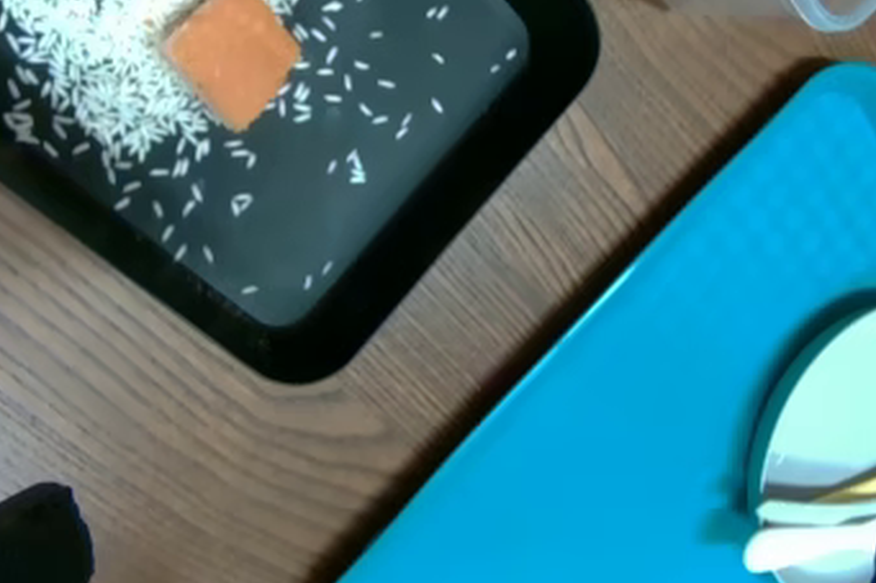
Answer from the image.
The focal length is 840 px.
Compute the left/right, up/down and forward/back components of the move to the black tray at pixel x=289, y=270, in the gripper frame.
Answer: 3.0in to the left; 3.4in down; 8.6in forward
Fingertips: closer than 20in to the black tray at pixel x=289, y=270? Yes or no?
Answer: Yes
